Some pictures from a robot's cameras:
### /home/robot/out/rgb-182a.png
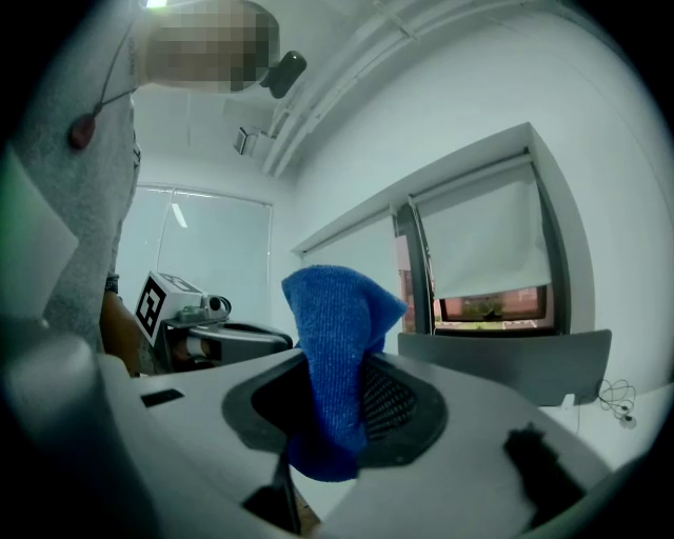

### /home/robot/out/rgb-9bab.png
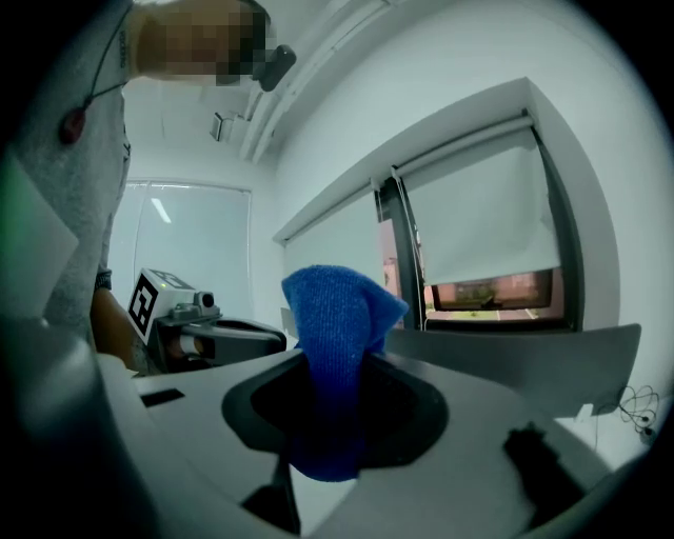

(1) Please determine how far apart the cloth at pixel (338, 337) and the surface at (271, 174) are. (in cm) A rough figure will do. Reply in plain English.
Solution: The 3D distance between the cloth at pixel (338, 337) and the surface at (271, 174) comes to 220cm.
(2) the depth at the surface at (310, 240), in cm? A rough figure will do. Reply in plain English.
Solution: The camera is separated from the surface at (310, 240) by 134cm.
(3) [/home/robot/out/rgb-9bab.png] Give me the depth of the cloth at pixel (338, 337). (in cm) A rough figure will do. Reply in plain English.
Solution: The cloth at pixel (338, 337) is at a depth of 9cm.
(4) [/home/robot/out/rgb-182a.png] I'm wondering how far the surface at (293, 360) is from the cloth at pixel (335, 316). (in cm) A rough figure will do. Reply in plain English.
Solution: Between the cloth at pixel (335, 316) and the surface at (293, 360), the distance is 4cm.
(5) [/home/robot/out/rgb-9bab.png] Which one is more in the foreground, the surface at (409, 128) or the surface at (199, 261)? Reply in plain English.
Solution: Of the surface at (409, 128) and the surface at (199, 261), the camera is closer to the surface at (409, 128).
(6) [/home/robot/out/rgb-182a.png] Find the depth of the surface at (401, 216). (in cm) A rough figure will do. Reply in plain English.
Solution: The surface at (401, 216) sits 99cm from the camera.
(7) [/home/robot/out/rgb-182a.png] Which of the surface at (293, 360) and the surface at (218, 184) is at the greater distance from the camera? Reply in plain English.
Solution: Between the surface at (293, 360) and the surface at (218, 184), the object deeper in the scene is the surface at (218, 184).
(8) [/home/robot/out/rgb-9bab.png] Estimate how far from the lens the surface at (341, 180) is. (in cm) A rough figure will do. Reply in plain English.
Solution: In camera coordinates, the surface at (341, 180) has a depth of 84cm.
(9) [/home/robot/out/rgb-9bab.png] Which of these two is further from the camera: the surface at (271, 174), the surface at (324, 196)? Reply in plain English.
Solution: From the camera's viewpoint, the farther of the surface at (271, 174) and the surface at (324, 196) is the surface at (271, 174).
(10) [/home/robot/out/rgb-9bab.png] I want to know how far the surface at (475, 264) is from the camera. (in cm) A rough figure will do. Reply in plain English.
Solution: The depth of the surface at (475, 264) is 59cm.
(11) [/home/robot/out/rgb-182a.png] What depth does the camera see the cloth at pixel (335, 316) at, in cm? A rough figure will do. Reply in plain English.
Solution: The z-distance from the camera to the cloth at pixel (335, 316) is 10cm.
